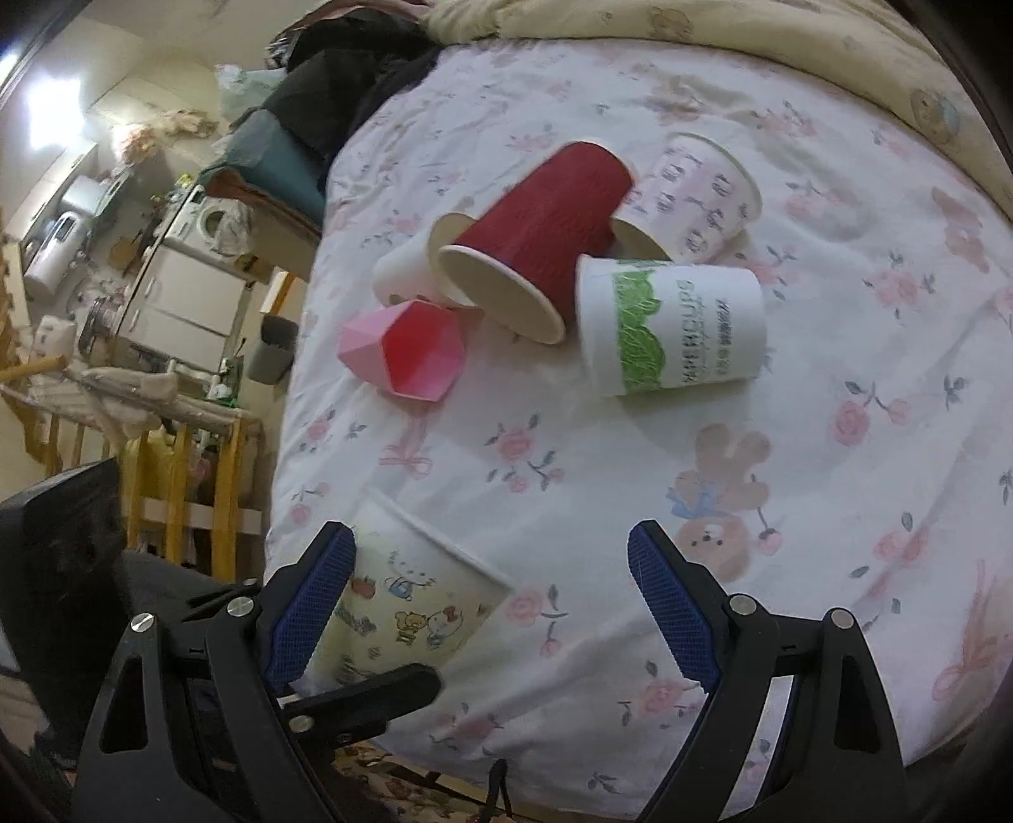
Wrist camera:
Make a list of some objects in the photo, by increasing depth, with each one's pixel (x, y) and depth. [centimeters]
- white paper cup: [644, 326]; 14.8 cm
- white paper cup: [697, 197]; 15.0 cm
- dark red paper cup: [516, 263]; 17.7 cm
- white paper cup: [411, 270]; 24.6 cm
- gray trash bin: [273, 356]; 137.3 cm
- white cabinet: [176, 283]; 177.6 cm
- washing machine: [191, 232]; 183.1 cm

